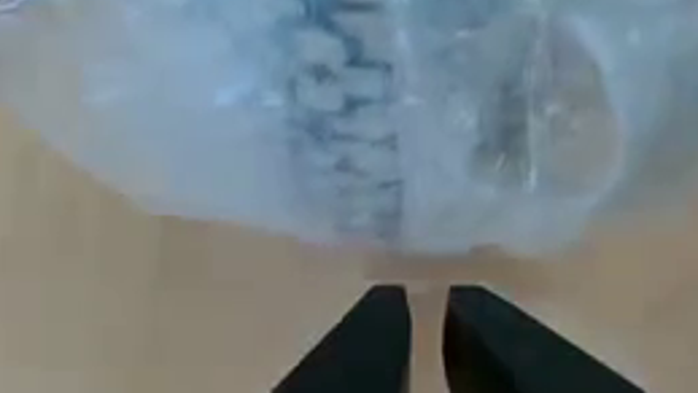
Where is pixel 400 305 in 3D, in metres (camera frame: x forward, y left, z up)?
(0.097, -0.006, -0.012)

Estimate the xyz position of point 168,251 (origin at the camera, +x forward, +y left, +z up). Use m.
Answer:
(0.192, 0.040, -0.012)

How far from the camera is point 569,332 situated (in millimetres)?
186

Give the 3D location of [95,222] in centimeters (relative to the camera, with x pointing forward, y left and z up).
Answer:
(19.5, 5.7, -0.6)

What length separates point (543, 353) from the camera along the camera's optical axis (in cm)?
8.5

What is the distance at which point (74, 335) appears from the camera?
18.4 centimetres

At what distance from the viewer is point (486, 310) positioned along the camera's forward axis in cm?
9.7

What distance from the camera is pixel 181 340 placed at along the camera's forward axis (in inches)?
7.22

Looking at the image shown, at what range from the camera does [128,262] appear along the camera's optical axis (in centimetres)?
19.1

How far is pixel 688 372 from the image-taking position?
182 mm

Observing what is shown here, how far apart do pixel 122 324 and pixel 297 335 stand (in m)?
0.037

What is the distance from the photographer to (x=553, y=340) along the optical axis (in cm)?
8.9

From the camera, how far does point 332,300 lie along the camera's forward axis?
18.8 centimetres
